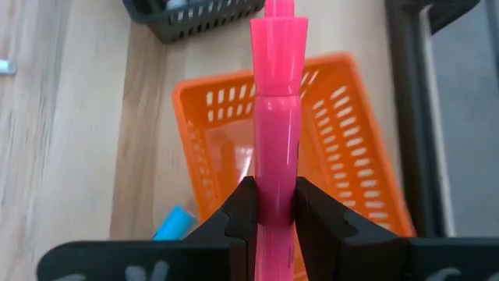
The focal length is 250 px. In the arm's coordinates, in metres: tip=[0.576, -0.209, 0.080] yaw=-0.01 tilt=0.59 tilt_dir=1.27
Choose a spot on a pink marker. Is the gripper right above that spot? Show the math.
Pink marker: at (277, 101)
Spot straight below the gripper: (274, 184)
Offset right in the image ≈ -0.007 m
Offset up in the image ≈ 0.026 m
Image right, in the arm's axes = (cos(yaw), sin(yaw)) = (cos(-0.01), sin(-0.01)) = (1.000, -0.010)
Image up, in the arm's axes = (-sin(yaw), cos(yaw)) = (0.010, 1.000)
Move = offset right × image right + offset up × image up = -0.007 × (1.000, -0.010) + 0.026 × (0.010, 1.000) = (-0.007, 0.026) m
Goal = tip + move = (0.576, -0.209) + (-0.007, 0.026) = (0.569, -0.183) m
Distance to move = √((-0.007)² + 0.026²) = 0.027 m
Lined up (within 0.02 m)? 0.027 ≥ 0.02, so no
